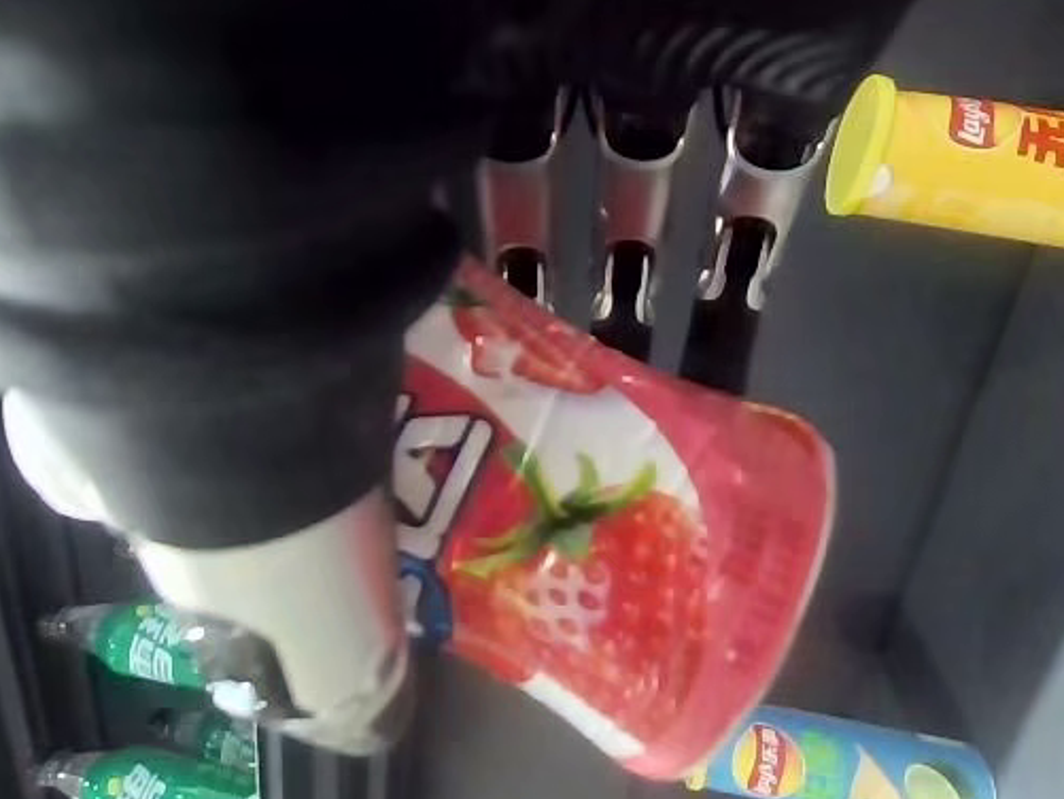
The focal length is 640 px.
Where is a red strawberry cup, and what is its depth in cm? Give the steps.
Location: (612, 521)
Edges: (508, 680), (655, 371)
Apparent span = √((655 − 508)² + (680 − 371)²) = 342 px
Actual span ≈ 5.0 cm
Depth = focal length × actual span / apparent span = 640 × 5.0 / 342 = 9.4 cm
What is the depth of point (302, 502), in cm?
6.2
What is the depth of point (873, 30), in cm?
7.4
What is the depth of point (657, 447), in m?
0.090
